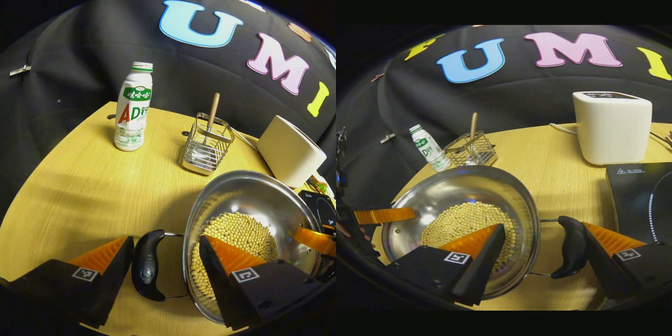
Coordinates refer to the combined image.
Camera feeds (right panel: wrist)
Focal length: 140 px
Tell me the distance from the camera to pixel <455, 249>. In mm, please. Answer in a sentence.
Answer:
It's roughly 89 millimeters from the lens.
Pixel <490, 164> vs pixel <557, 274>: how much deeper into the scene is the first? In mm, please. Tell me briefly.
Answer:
About 316 millimeters further away.
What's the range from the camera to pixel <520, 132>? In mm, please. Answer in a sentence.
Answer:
Its depth is about 548 millimeters.
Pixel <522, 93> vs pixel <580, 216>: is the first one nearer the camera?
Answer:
no
